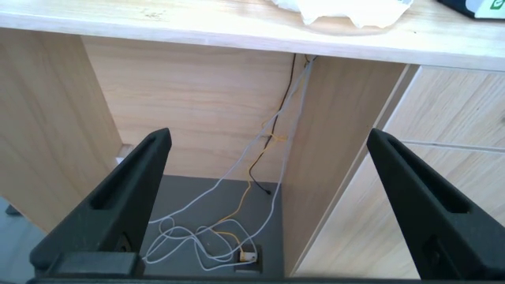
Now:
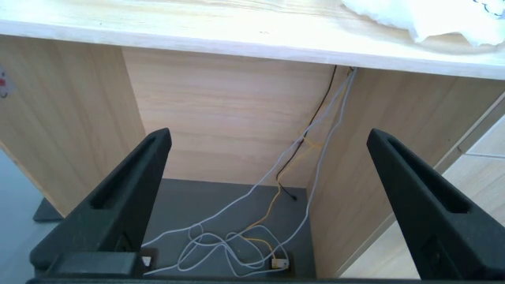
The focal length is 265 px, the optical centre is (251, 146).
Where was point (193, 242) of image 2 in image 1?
[163, 235]
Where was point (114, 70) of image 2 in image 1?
[74, 63]
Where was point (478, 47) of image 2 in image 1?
[364, 29]
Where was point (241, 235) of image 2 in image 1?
[212, 229]
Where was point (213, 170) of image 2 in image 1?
[187, 165]
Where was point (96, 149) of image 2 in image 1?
[52, 140]
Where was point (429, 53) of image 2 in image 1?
[308, 33]
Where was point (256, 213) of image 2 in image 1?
[228, 207]
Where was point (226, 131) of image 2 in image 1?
[195, 125]
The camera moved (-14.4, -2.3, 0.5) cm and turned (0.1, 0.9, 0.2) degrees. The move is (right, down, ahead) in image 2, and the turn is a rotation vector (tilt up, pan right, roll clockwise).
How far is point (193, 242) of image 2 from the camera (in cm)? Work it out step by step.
Match in image 1: (163, 235)
Lens distortion: small
Corrected for the turn = (163, 235) rotated by (-0.1, -0.9, -0.2) degrees = (159, 236)
Parallax in x = 159 − 193 = -34 px
Pixels from centre = 159 − 251 = -92 px
Depth = (focal length × move right − pixels from centre × move ahead) / parallax = (265 × (-14.4) − (-92) × 0.5) / (-34) = (-3816 − (-46)) / (-34) = -3770 / (-34) = 110.9 cm
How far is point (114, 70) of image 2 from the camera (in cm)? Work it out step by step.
Match in image 1: (74, 63)
Lens distortion: small
Corrected for the turn = (74, 63) rotated by (-0.1, -0.9, -0.2) degrees = (68, 63)
Parallax in x = 68 − 114 = -46 px
Pixels from centre = 68 − 251 = -183 px
Depth = (focal length × move right − pixels from centre × move ahead) / parallax = (265 × (-14.4) − (-183) × 0.5) / (-46) = (-3816 − (-91.5)) / (-46) = -3724.5 / (-46) = 81.0 cm
